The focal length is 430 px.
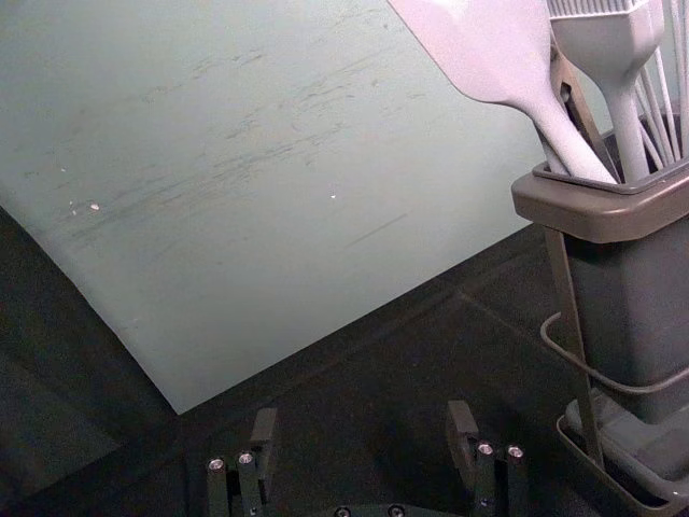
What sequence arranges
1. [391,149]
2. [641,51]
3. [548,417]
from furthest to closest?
1. [391,149]
2. [548,417]
3. [641,51]

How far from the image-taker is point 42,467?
0.52 m

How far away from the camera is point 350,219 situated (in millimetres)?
725

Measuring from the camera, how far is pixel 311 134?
2.168 ft

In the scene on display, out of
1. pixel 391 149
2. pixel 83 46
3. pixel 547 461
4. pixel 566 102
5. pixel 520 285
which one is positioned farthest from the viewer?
pixel 391 149

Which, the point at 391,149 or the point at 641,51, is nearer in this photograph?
the point at 641,51

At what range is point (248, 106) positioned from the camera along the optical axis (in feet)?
2.03

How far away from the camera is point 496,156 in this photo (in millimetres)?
782

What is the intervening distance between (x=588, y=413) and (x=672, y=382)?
0.172 ft

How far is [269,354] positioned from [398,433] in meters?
0.49

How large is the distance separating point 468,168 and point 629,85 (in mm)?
647

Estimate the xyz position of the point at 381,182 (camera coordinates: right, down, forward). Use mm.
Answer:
(60, -118, 723)

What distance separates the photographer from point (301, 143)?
2.166ft

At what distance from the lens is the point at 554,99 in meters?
0.16

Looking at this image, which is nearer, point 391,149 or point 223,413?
point 223,413

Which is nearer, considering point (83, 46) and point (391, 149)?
point (83, 46)

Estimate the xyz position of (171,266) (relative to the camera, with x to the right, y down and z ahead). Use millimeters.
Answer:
(-269, 22, 652)

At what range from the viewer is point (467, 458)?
5.79 inches

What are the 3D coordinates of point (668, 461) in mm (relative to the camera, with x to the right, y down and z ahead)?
(157, 102, 206)

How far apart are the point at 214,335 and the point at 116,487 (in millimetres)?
354

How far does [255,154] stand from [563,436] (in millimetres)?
539

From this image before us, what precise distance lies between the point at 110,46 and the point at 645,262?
630mm

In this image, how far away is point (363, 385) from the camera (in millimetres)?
356
